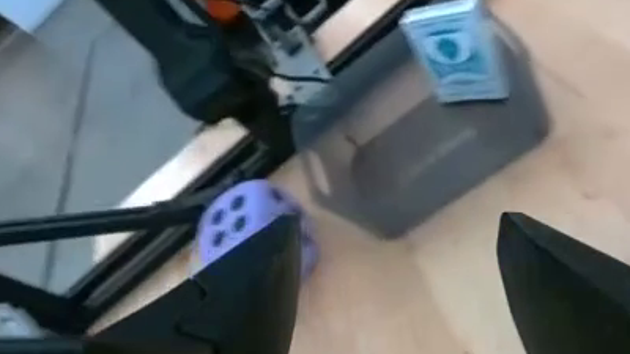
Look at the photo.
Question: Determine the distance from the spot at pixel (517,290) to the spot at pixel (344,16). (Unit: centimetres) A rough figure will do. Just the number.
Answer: 61

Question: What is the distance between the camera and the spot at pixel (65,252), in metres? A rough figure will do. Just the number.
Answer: 2.85

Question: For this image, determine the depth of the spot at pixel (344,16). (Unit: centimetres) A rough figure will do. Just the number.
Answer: 66

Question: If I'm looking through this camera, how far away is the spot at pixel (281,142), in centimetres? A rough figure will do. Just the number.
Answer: 58

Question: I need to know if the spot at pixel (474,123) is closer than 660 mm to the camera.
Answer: yep

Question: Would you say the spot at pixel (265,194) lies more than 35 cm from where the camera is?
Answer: yep

